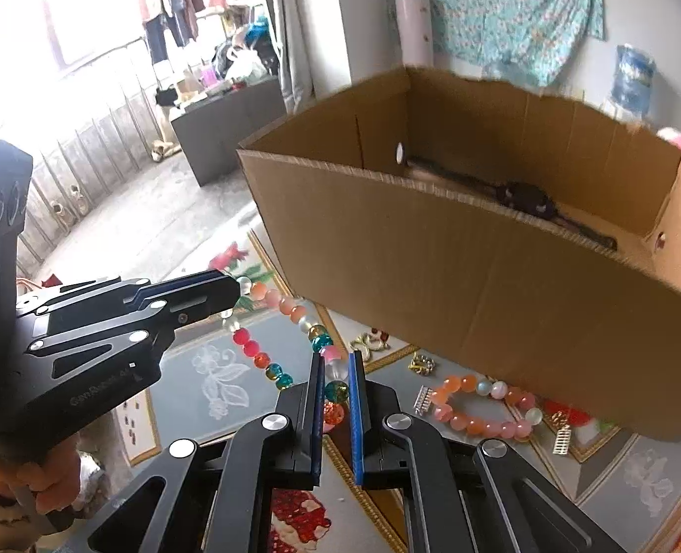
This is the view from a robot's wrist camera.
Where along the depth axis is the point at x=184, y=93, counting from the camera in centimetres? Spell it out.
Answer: One hundred nineteen centimetres.
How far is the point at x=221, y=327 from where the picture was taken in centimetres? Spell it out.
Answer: Twenty-two centimetres.
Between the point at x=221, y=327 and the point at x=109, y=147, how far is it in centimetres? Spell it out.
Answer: Two hundred twenty-nine centimetres.
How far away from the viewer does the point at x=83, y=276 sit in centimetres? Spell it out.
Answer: One hundred eleven centimetres.
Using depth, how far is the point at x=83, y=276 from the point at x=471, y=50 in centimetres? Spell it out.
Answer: Two hundred fifty-three centimetres.
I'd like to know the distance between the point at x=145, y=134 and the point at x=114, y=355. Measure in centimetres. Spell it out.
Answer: Two hundred forty-five centimetres.
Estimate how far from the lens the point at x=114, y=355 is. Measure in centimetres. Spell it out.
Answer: Eight centimetres.
